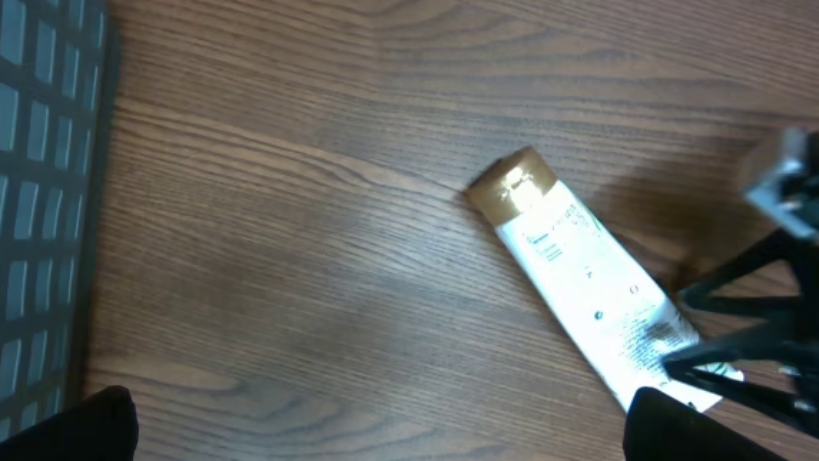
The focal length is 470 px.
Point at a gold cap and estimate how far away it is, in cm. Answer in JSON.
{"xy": [509, 189], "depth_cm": 29.1}
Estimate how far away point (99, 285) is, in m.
0.305
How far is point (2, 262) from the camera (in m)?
0.198
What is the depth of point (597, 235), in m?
0.285
